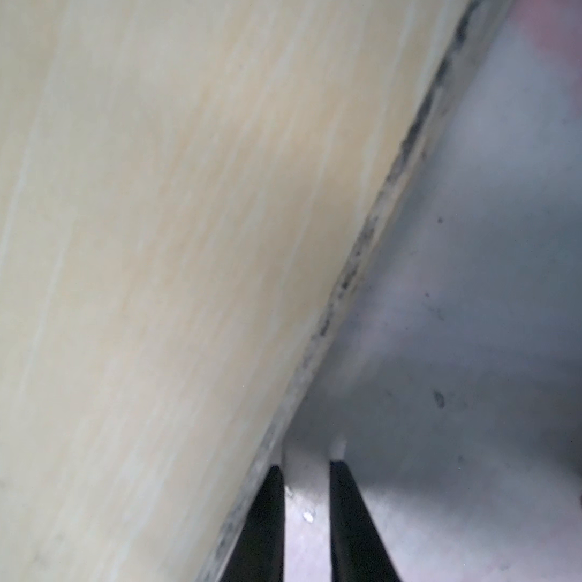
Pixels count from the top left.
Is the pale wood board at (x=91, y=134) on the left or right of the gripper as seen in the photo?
Left

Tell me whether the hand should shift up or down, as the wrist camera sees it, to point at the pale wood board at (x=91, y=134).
Up

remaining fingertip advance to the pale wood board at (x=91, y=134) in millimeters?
15 mm

